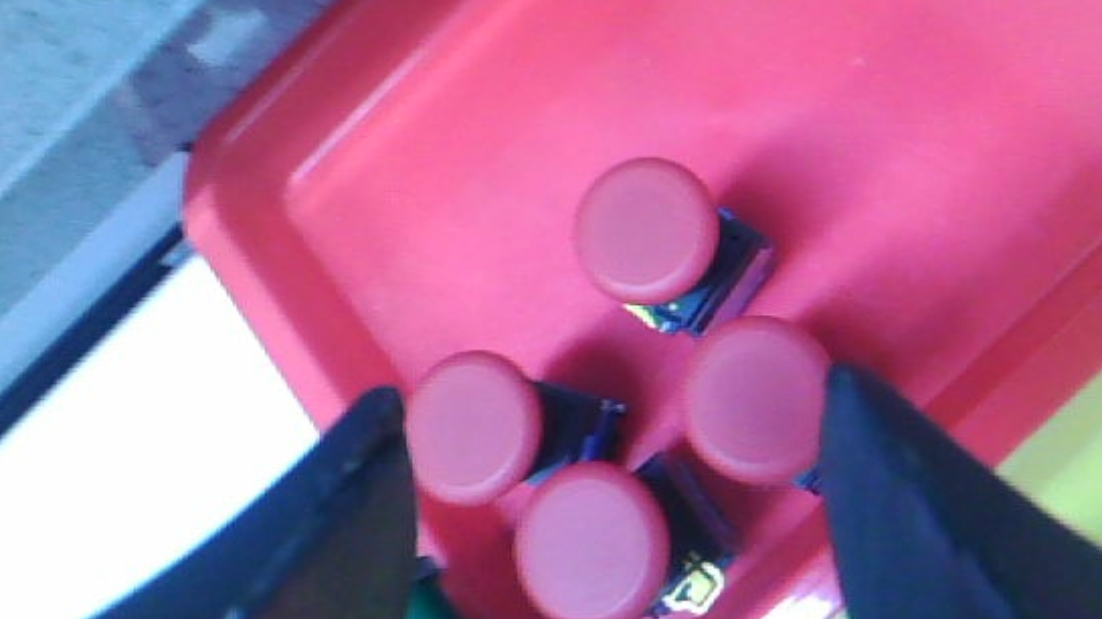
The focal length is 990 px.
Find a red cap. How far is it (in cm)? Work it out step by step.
Position in the image: (591, 533)
Edge pixels: (516, 547), (668, 547)
Apparent size = 668 - 516 = 152 px
Physical size ≈ 3.7 cm
Depth = focal length · physical size / apparent size = 990 · 3.7 / 152 = 24.1 cm
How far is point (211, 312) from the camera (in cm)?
38.3
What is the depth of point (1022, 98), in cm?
30.1
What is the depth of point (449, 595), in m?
0.274
